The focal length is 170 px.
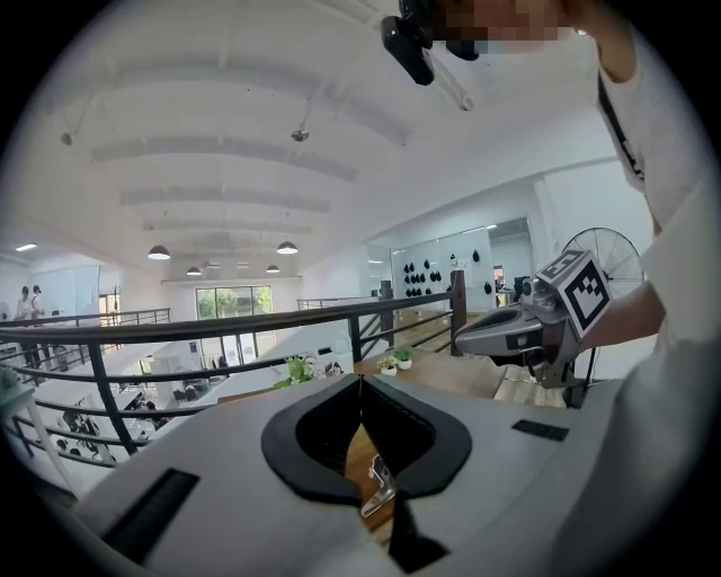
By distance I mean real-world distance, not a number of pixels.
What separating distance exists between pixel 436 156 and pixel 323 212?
3.270m

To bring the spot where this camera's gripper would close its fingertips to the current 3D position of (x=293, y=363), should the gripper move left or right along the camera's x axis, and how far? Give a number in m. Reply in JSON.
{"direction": "left", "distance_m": 0.226}

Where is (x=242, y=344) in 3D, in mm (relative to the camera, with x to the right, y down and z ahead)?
(-4359, 2048, 5395)

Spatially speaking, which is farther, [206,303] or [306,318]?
[206,303]

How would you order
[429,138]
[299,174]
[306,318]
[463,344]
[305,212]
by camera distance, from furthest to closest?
[305,212] > [299,174] > [429,138] > [306,318] > [463,344]

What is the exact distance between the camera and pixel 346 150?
267.9 centimetres

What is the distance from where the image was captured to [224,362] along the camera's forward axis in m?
4.763

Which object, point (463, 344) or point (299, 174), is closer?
point (463, 344)

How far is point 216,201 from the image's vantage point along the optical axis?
10.158 ft

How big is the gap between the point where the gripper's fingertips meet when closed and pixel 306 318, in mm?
793

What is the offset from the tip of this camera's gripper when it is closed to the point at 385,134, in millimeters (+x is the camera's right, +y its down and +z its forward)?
(398, -2552, 2062)

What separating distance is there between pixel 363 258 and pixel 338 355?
357.0 cm

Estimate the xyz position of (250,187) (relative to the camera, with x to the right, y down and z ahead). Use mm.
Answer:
(-2487, -2298, 3115)

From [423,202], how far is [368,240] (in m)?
1.408

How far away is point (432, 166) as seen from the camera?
83.74 inches

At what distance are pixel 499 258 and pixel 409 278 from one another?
3.257 metres

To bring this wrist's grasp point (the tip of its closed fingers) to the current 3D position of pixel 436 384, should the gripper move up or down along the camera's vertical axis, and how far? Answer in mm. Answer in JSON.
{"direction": "down", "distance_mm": 304}

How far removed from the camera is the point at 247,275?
5.422m

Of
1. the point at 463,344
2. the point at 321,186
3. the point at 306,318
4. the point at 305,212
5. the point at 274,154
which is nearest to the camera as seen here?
the point at 463,344

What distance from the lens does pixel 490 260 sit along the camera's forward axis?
10.493ft

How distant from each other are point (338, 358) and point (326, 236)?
4502mm

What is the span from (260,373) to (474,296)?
13.625 ft

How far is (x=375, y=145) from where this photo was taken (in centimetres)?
258.0

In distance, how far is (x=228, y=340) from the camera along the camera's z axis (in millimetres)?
5040

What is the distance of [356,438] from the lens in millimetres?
344

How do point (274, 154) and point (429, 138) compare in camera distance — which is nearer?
point (429, 138)

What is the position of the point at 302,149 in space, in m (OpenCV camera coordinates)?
(-1.065, -2.563, 2.505)
